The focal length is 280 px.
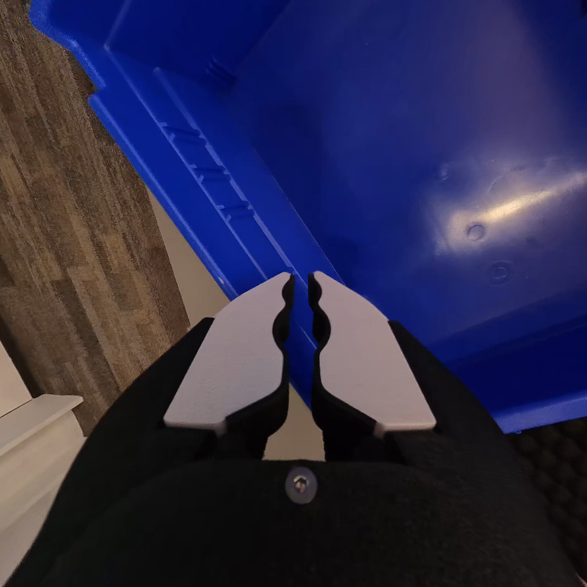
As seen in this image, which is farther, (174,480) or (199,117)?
(199,117)

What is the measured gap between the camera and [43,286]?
1.581 m

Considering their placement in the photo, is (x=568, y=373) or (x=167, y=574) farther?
(x=568, y=373)

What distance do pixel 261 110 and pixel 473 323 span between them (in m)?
0.207

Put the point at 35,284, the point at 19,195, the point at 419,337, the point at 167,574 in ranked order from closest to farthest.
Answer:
the point at 167,574 → the point at 419,337 → the point at 19,195 → the point at 35,284

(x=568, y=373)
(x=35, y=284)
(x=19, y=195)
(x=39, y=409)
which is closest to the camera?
(x=568, y=373)

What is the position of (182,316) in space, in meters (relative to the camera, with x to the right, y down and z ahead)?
(-0.505, 0.102, 1.294)

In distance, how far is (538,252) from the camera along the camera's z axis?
160 mm

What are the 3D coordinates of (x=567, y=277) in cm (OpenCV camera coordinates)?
(16.6, -1.0, 16.0)

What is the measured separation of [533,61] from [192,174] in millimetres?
182

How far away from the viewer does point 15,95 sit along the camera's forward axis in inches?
46.95

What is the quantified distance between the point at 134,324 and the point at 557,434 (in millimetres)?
1586

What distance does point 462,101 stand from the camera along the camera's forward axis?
150 mm

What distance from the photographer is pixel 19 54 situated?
111.7 cm

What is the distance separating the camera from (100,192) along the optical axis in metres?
1.210

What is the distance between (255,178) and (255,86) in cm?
6.3

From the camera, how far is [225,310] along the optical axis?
101mm

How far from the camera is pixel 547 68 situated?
0.134 metres

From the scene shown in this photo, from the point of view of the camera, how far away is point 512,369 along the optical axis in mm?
173

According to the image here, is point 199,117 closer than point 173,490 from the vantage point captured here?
No

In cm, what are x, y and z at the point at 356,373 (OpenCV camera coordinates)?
(1.8, 2.2, 7.6)

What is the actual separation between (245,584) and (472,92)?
0.214 meters

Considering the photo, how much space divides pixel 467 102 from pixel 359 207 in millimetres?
80
